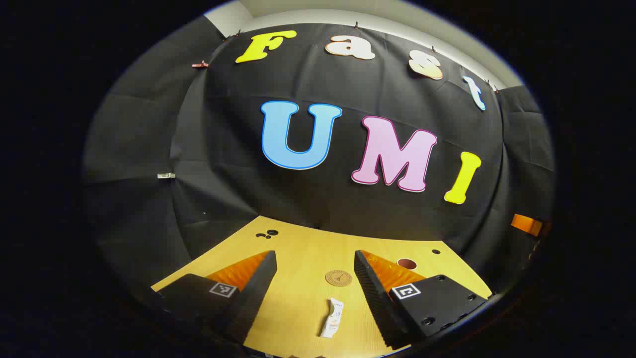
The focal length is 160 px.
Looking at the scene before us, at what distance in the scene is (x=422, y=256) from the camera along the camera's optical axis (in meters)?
0.570

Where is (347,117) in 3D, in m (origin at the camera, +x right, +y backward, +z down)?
(0.111, -0.566, -0.296)

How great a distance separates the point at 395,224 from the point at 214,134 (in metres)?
1.006

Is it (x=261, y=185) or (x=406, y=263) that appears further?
(x=261, y=185)

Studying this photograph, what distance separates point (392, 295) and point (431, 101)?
0.801 m

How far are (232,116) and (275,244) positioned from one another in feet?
2.151

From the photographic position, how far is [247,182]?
0.687 m

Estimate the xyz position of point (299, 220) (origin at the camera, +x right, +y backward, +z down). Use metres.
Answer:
(-0.093, -0.743, 0.198)

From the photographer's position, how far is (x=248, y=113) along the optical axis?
581 millimetres

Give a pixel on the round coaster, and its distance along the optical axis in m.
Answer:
(339, 278), 0.436 m

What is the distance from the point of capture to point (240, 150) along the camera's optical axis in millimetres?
638

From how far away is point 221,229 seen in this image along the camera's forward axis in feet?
2.073

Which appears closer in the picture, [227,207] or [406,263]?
[406,263]

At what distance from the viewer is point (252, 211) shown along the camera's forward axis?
744 mm

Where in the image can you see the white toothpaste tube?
(333,318)

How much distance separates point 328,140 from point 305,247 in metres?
0.488

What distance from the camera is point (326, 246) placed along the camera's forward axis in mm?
618

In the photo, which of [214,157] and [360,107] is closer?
[360,107]

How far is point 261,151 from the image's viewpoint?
634mm
